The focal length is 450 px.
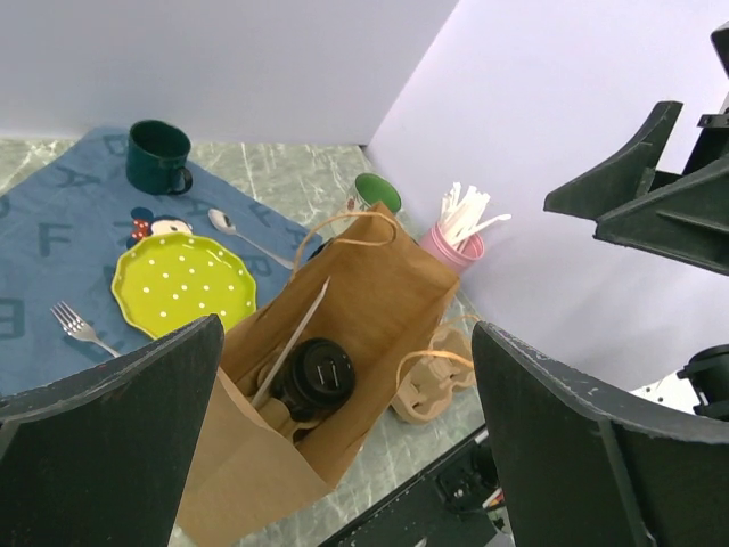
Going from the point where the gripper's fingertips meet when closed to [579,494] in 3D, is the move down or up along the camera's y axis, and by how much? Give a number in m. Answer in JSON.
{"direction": "down", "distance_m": 0.020}

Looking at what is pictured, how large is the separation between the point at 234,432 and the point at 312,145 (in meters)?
0.83

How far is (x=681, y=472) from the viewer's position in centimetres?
5.2

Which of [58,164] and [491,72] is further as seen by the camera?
[491,72]

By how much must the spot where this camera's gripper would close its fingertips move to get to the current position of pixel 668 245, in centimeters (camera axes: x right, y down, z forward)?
(19.2, -3.6, 12.0)

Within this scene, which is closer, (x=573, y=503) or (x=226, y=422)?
(x=573, y=503)

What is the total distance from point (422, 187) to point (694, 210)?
0.83 m

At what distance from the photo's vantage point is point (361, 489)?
0.61 m

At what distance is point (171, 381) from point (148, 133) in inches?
28.11

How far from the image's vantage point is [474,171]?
954 millimetres

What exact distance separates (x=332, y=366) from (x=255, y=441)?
0.25 m

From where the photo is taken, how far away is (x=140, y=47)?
65.9 cm

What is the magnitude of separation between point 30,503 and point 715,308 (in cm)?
87.1

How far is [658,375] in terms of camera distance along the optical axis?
773 mm

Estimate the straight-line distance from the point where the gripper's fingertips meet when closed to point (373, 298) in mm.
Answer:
381

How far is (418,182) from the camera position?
3.509 ft

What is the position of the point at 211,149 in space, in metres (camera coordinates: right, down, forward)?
(-0.294, -0.245, 0.860)

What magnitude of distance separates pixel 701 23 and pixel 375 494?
815 mm

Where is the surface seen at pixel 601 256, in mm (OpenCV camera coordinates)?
(432, -35, 801)

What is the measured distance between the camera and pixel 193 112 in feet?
2.63

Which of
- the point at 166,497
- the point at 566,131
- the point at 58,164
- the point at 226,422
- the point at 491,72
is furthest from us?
the point at 491,72

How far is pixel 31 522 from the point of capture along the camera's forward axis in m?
0.07

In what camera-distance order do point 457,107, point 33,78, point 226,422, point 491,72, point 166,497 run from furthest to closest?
point 457,107
point 491,72
point 33,78
point 226,422
point 166,497

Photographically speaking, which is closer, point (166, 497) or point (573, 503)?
point (573, 503)

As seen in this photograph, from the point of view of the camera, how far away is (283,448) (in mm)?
291

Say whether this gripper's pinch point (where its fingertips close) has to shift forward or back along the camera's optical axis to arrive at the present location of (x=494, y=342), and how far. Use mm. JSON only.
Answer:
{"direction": "back", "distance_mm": 24}

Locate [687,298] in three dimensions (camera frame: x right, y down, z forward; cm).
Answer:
(52.8, 3.5, 71.8)
